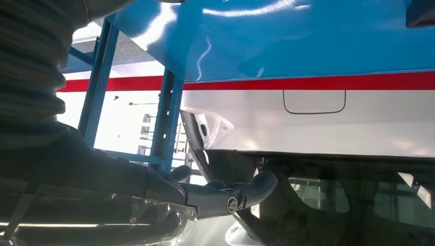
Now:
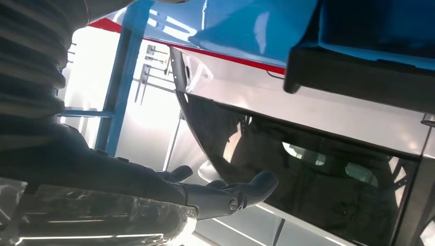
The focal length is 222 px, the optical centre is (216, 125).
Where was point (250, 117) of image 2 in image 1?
[279, 158]
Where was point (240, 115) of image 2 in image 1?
[268, 158]
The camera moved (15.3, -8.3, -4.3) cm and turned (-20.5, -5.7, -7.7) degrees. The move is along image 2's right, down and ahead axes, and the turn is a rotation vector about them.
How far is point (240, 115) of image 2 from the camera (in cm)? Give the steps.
Match in image 1: (268, 158)
Lens distortion: small
With the camera's turn undone = (268, 158) rotated by (20.5, 5.7, 7.7) degrees = (293, 86)
Disparity in x = 293 - 240 = 53 px
Pixels from centre = 293 - 216 = 77 px
Depth = (focal length * move right - pixels from centre * move ahead) / disparity = (222 * 15.3 - 77 * (-4.3)) / 53 = (3396.6 - (-331.1)) / 53 = 3727.7 / 53 = 70.3 cm
